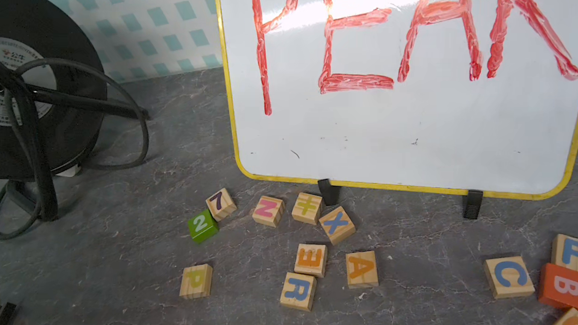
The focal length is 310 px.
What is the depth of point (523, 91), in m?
0.274
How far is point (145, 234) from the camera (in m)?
0.414
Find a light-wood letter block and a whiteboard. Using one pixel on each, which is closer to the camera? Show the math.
Light-wood letter block: at (504, 269), depth ~ 27.6 cm
Whiteboard: at (433, 131), depth ~ 30.7 cm
Comparison: 27.6 < 30.7
Answer: light-wood letter block
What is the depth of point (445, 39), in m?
0.280
